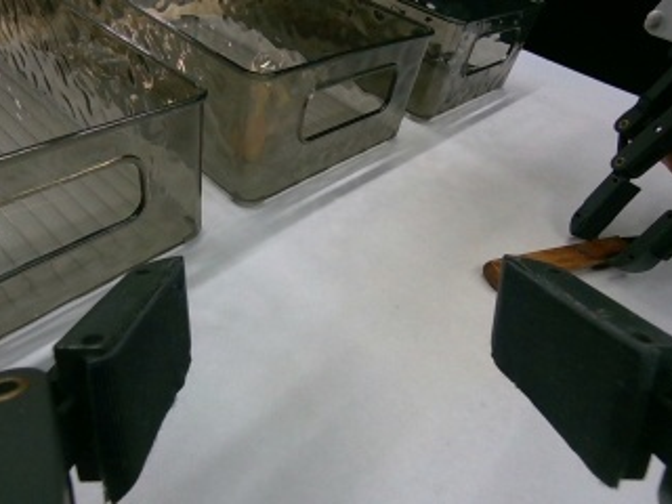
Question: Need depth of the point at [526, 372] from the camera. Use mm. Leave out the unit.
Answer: 92

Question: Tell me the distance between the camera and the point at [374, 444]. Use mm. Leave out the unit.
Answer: 170

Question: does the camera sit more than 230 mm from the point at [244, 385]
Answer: Nope

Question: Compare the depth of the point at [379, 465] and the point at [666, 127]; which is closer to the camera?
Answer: point at [379, 465]

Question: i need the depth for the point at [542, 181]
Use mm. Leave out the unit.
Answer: 338

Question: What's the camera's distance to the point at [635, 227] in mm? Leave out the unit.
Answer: 318

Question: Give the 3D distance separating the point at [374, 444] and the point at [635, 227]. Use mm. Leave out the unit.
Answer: 253

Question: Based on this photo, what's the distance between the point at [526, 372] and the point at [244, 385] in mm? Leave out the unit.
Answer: 115

